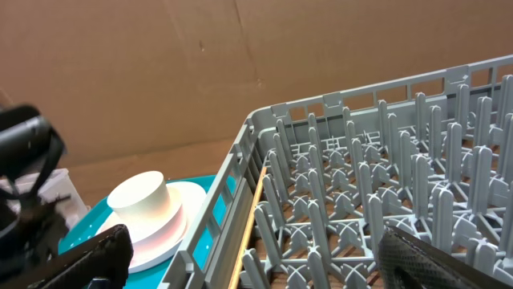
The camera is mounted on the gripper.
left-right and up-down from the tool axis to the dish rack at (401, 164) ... right: 0.182 m; down: 0.086 m
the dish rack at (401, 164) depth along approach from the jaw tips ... 0.212 m
